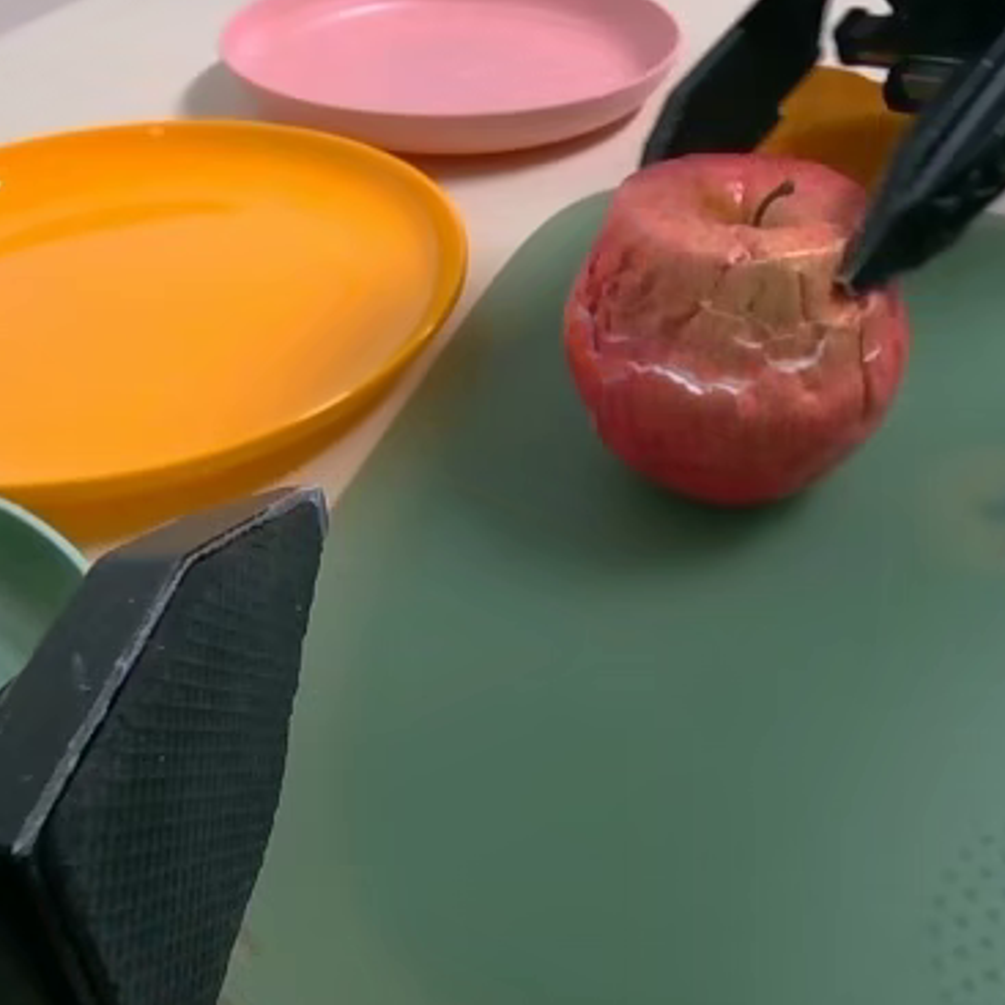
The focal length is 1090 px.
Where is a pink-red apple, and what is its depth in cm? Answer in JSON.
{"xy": [732, 371], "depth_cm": 21.5}
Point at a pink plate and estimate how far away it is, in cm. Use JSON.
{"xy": [412, 58], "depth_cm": 47.7}
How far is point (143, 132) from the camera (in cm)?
37.7
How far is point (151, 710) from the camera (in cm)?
6.7
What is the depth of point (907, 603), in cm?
22.9
